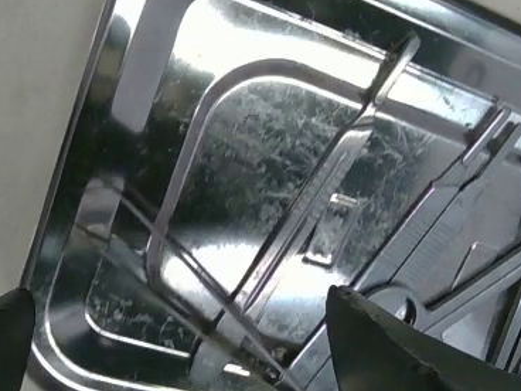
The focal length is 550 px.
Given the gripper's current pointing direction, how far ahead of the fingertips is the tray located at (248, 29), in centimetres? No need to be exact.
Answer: ~7 cm.
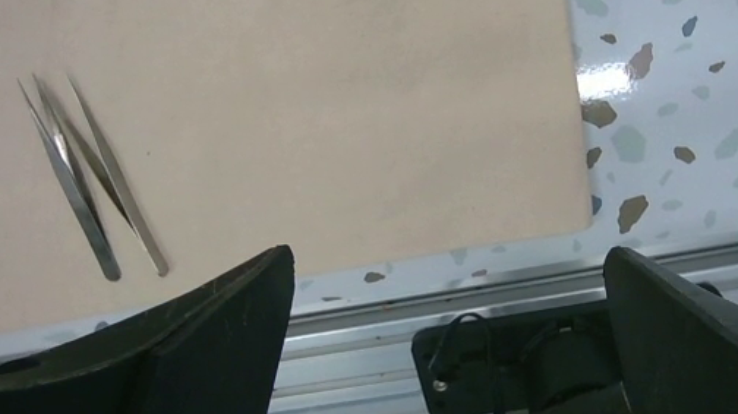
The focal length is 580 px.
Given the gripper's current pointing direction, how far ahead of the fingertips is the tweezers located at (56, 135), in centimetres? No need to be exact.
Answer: ~15 cm.
